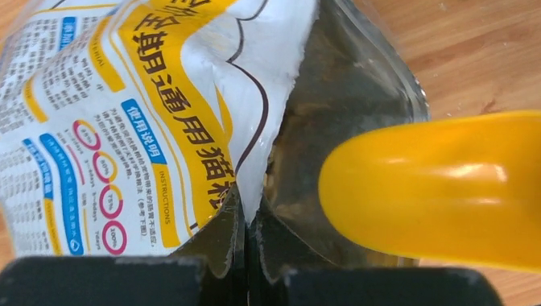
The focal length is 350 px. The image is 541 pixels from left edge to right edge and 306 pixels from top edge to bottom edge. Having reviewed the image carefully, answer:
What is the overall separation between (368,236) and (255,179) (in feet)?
0.259

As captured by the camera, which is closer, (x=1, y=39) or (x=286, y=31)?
(x=286, y=31)

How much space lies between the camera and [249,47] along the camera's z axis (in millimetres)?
135

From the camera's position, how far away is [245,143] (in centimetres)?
11.4

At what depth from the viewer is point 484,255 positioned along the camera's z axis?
133 mm

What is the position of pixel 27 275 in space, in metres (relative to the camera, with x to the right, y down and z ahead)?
(-0.023, 0.012, 0.031)

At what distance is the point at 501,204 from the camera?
0.427 ft

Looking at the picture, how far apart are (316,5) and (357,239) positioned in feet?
0.356

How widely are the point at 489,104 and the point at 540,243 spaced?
262 mm

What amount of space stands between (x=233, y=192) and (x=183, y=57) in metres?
0.055

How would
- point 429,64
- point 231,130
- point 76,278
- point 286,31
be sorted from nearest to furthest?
point 76,278 < point 231,130 < point 286,31 < point 429,64

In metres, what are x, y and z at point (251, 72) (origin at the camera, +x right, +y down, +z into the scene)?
(-0.007, -0.029, 0.124)

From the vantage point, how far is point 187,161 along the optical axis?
0.484ft

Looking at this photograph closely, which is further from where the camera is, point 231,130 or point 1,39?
point 1,39

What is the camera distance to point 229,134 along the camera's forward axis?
0.119 m

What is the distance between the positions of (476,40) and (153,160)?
1.083 ft

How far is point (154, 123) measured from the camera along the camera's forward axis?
0.149 metres

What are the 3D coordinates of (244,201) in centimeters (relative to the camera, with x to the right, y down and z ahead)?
(-0.9, 1.6, 11.2)

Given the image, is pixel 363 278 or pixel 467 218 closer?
pixel 363 278

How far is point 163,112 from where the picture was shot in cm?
14.5

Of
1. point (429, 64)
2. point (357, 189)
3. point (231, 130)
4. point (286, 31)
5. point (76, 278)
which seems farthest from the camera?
point (429, 64)

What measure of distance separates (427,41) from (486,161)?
9.67 inches

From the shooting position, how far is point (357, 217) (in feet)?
0.558
